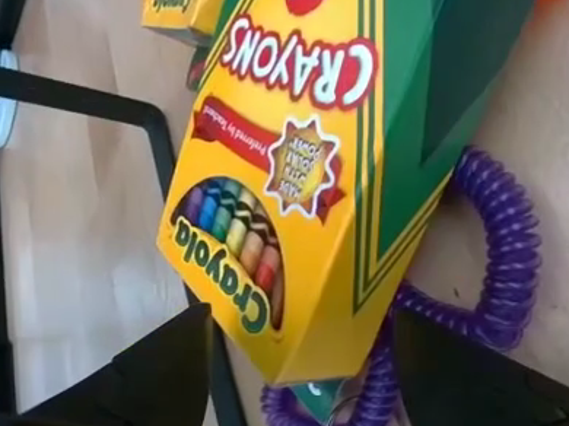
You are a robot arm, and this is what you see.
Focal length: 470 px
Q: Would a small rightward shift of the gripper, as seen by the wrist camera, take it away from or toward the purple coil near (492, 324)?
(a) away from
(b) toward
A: b
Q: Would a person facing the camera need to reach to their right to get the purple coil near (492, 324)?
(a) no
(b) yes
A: a
